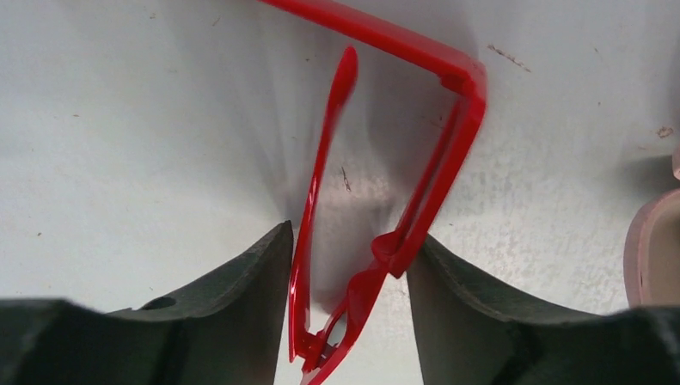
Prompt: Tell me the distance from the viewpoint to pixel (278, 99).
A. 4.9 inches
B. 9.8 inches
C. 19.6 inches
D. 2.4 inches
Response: A

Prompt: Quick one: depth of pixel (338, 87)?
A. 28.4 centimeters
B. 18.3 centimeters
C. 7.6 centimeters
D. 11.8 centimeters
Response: D

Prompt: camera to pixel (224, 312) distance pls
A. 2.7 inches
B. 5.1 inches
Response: A

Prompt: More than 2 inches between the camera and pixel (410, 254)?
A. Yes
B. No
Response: A

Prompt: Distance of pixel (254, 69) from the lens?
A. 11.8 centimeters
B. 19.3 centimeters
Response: A

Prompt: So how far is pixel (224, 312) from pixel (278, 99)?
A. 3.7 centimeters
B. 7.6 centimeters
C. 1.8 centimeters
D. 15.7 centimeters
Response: B

